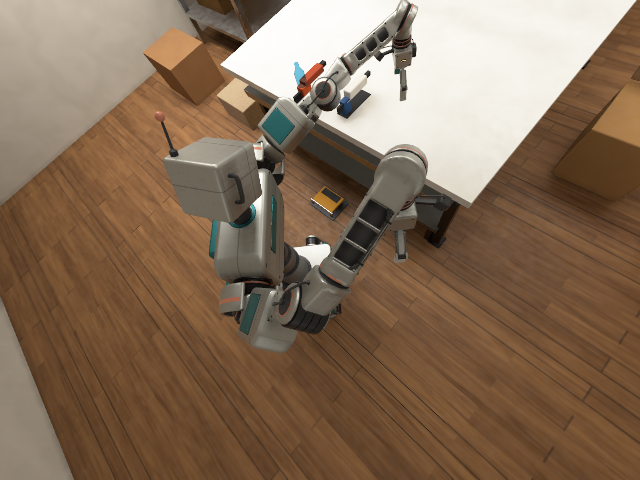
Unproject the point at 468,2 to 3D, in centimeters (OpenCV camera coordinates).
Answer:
(89.6, -143.3, 165.4)

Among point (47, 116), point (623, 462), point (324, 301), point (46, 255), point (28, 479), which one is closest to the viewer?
point (324, 301)

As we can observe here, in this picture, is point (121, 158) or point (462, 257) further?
point (121, 158)

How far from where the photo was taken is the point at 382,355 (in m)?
1.820

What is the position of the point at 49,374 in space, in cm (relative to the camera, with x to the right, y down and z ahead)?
(-225.9, 112.3, 228.9)

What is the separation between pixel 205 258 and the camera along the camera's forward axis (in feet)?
7.826

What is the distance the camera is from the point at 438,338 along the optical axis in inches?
70.38

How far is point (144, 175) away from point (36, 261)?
4.495 feet

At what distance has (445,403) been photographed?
1.654 metres

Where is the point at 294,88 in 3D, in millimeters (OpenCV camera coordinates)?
(-158, -938, 1697)

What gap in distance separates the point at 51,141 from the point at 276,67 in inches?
127.29

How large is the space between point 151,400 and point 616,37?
15.670 ft

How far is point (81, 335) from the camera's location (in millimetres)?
2363

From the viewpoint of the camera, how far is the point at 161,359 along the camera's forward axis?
213.2 centimetres

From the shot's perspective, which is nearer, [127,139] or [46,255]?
[46,255]

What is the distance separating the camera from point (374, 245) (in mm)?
486

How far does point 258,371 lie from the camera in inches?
76.68

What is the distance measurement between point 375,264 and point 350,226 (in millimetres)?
1623

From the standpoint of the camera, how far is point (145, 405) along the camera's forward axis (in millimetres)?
2027

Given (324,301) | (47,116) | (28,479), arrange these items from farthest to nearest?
(47,116), (28,479), (324,301)

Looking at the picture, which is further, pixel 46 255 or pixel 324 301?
pixel 46 255

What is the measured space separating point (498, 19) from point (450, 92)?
0.589 meters

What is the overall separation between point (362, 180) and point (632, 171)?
1608 millimetres
